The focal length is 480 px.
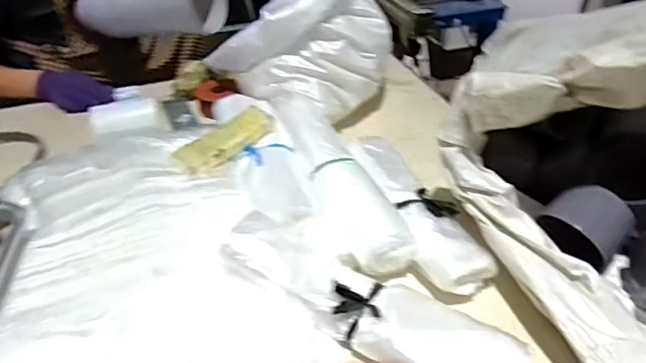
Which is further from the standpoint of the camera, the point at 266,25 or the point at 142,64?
the point at 142,64

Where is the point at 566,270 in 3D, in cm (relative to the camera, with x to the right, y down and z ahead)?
(31.1, 11.3, 60.4)

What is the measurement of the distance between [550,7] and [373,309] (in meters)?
2.239

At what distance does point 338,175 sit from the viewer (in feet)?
2.503

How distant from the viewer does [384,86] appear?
3.712 feet

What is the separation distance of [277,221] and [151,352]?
23.3 centimetres

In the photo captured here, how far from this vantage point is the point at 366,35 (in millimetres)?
991

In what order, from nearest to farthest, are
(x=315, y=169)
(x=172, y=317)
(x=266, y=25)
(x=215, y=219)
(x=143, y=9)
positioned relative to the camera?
(x=172, y=317), (x=215, y=219), (x=315, y=169), (x=266, y=25), (x=143, y=9)

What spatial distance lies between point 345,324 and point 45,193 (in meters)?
0.482

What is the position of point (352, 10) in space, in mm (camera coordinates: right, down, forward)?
(62, -355, 1006)

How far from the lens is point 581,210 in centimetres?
64.4

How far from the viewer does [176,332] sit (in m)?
0.572

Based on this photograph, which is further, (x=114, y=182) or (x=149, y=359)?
(x=114, y=182)

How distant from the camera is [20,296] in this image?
1.990 ft

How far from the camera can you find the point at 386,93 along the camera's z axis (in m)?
1.117

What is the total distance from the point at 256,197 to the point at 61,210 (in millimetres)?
274

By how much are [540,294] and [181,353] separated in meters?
0.425

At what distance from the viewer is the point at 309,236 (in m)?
0.714

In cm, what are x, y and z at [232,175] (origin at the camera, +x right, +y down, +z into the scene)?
(-14.2, -0.9, 76.7)

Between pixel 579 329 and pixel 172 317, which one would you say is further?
pixel 172 317

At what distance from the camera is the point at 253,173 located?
770 millimetres

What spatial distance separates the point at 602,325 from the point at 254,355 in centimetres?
39.8

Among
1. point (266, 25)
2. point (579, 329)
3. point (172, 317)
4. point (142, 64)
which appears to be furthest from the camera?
point (142, 64)
